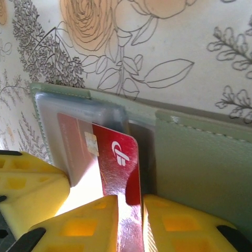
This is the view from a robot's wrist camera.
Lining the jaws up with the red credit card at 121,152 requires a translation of 0.3 cm left and 2.8 cm up.
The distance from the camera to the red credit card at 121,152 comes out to 8.0 cm.
